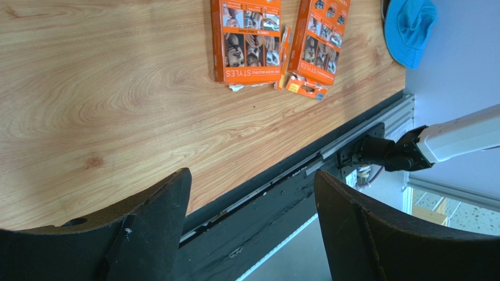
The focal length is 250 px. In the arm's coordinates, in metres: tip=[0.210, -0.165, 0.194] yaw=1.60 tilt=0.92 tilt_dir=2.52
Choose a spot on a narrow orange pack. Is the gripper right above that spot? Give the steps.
Narrow orange pack: at (245, 22)
Where the gripper would land: (151, 134)
Offset right in the picture ≈ 0.113 m
Offset up in the picture ≈ 0.136 m
Picture right, in the arm's axes = (cos(yaw), sin(yaw)) = (cos(1.60), sin(1.60)) = (-0.029, 1.000)
Picture up, in the arm's axes = (-sin(yaw), cos(yaw)) = (-1.000, -0.029)
Move = offset right · picture right + offset up · picture up = 0.113 · (-0.029, 1.000) + 0.136 · (-1.000, -0.029) = (-0.139, 0.109) m
Target = tip + move = (0.210, -0.165) + (-0.139, 0.109) = (0.071, -0.056) m
Length of the move = √((-0.139)² + 0.109²) = 0.177 m
Lined up (within 0.02 m)? 0.177 ≥ 0.02, so no
